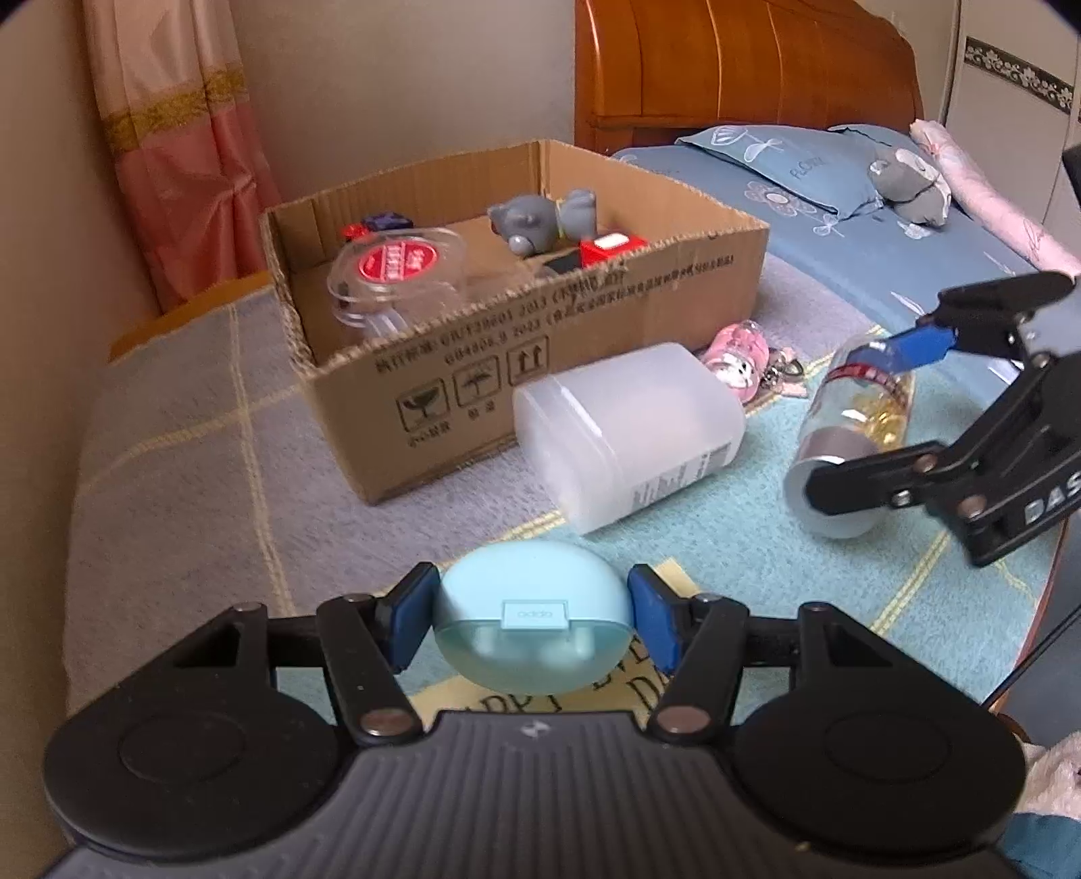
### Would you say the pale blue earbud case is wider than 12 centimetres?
nope

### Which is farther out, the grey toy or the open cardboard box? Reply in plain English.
Of the grey toy and the open cardboard box, the camera is farther from the grey toy.

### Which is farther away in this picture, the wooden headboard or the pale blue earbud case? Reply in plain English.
Checking the wooden headboard against the pale blue earbud case, the farther from the camera turns out to be the wooden headboard.

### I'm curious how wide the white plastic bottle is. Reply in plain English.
The white plastic bottle measures 6.4 centimetres across.

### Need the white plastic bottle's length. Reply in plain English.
The longest side of the white plastic bottle is approximately 9.0 centimetres.

